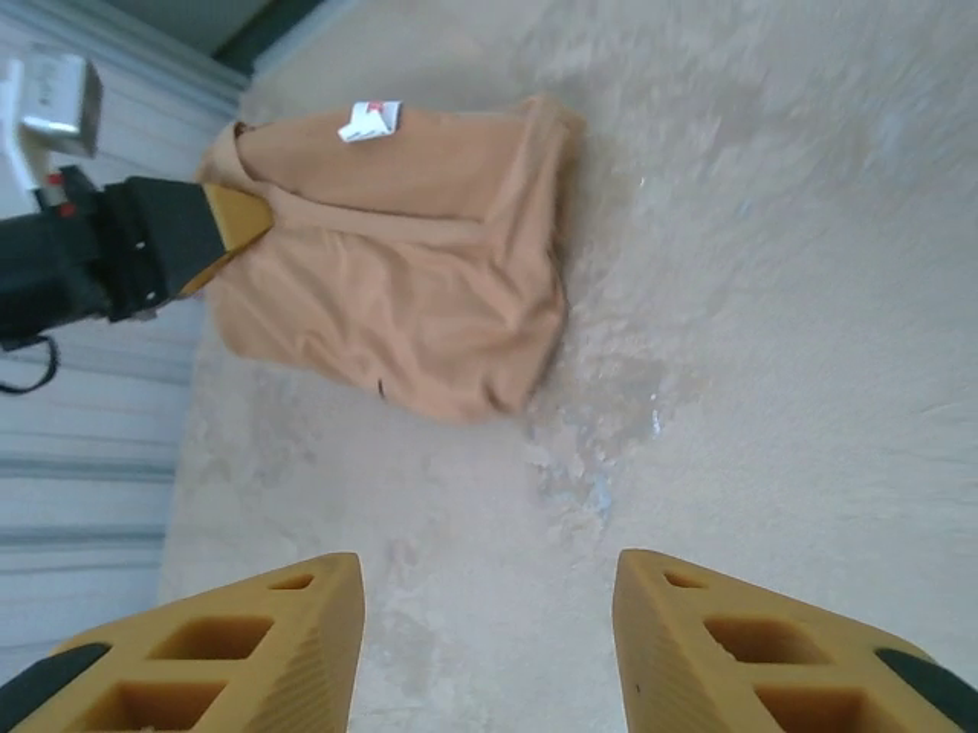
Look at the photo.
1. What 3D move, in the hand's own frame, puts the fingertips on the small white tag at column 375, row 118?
left 62 mm, up 46 mm, forward 268 mm
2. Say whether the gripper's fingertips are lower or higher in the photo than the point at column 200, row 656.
higher
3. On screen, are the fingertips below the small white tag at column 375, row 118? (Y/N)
Y
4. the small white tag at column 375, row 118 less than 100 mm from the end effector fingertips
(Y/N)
N
